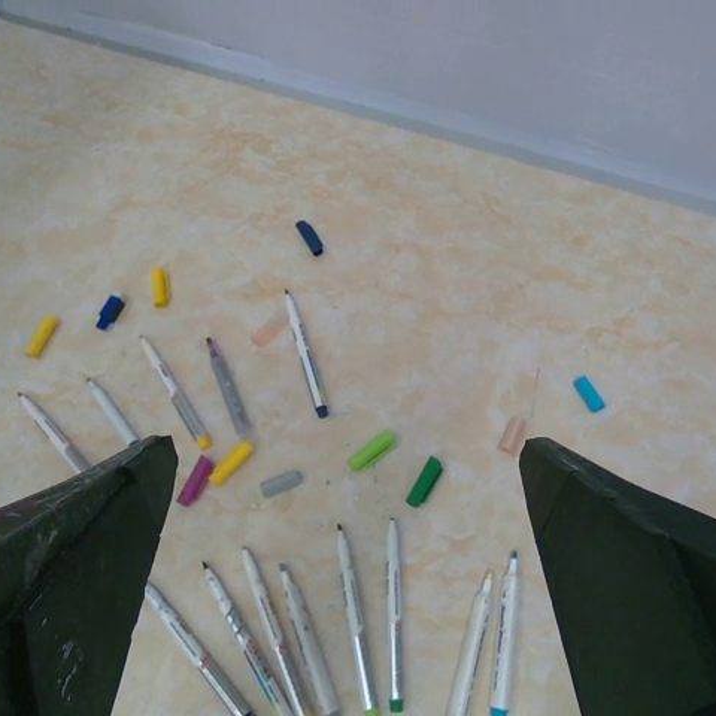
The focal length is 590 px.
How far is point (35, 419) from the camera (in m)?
0.506
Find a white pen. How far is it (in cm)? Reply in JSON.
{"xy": [42, 418], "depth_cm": 50.4}
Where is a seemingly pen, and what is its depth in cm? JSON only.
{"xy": [270, 686], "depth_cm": 39.9}
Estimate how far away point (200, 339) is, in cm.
53.8
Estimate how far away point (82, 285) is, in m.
0.573
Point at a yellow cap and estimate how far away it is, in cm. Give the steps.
Location: (224, 470)
Opposite edges: (212, 482), (250, 444)
Apparent span = √((250 - 212)² + (482 - 444)²) = 54 px
Actual span ≈ 4.2 cm
Distance = focal length · actual span / apparent span = 590 · 4.2 / 54 = 45.9 cm
